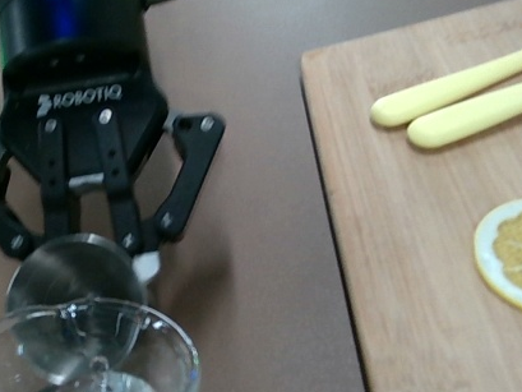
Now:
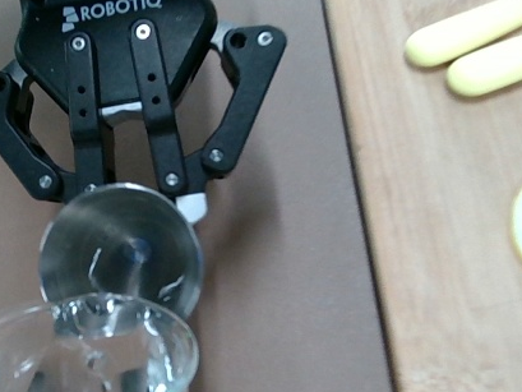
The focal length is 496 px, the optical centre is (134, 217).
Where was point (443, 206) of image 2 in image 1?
[410, 239]
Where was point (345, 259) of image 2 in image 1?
[322, 296]
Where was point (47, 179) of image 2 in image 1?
moved
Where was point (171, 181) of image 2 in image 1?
moved
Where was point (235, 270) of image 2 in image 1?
[217, 307]
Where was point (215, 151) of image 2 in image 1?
moved
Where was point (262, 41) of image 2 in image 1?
moved
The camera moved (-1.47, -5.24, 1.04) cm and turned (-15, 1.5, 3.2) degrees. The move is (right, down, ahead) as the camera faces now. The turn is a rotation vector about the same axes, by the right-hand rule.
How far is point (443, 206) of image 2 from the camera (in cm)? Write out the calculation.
Same point in image 1: (410, 239)
Lens distortion: small
With the camera's turn undone = (410, 239) rotated by (15, -1.5, -3.2) degrees = (397, 93)
Shift in y = 93 - 206 = -113 px
Pixels from centre = 93 - 217 = -124 px
Depth = (focal length · move down - pixels from centre · move ahead) / shift = (496 · (-5.24) - (-124) · 1.04) / (-113) = (-2599.04 - (-128.96)) / (-113) = -2470.08 / (-113) = 21.9 cm
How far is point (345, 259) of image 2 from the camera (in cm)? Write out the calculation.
Same point in image 1: (322, 296)
Lens distortion: small
With the camera's turn undone = (322, 296) rotated by (15, -1.5, -3.2) degrees = (307, 155)
Shift in y = 155 - 259 = -104 px
Pixels from centre = 155 - 217 = -62 px
Depth = (focal length · move down - pixels from centre · move ahead) / shift = (496 · (-5.24) - (-62) · 1.04) / (-104) = (-2599.04 - (-64.48)) / (-104) = -2534.56 / (-104) = 24.4 cm
